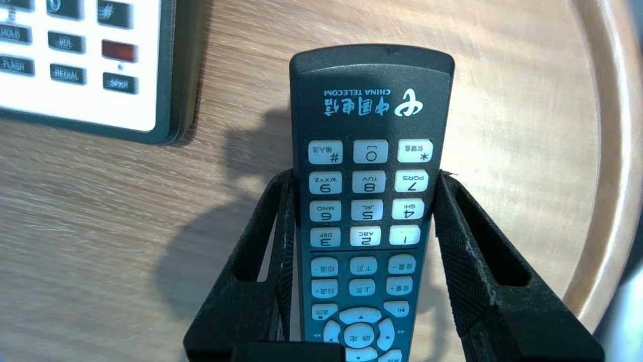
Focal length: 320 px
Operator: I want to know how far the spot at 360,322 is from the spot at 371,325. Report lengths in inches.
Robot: 0.2 inches
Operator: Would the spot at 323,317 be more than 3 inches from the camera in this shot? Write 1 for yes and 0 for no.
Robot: 1
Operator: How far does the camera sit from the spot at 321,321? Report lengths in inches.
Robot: 4.5 inches
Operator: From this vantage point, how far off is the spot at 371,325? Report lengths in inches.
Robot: 4.6 inches
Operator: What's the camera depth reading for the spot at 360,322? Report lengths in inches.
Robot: 4.6 inches
